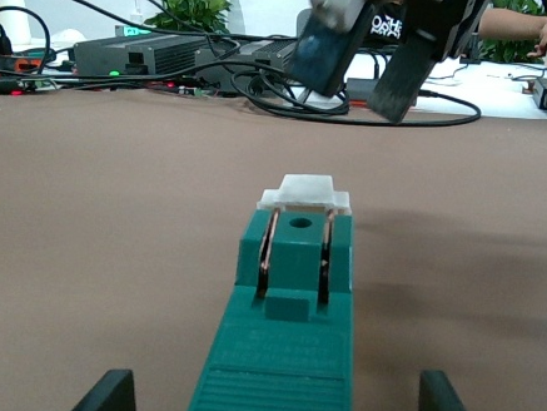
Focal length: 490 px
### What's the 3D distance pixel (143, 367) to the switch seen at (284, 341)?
6.5 cm.

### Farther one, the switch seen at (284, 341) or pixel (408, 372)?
Pixel (408, 372).

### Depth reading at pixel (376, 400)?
16.5 cm.

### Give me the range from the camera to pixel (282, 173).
37.7 cm.

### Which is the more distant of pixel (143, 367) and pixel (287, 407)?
Pixel (143, 367).

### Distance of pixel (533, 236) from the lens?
27.9 cm.

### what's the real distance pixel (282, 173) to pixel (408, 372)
22.3 cm.

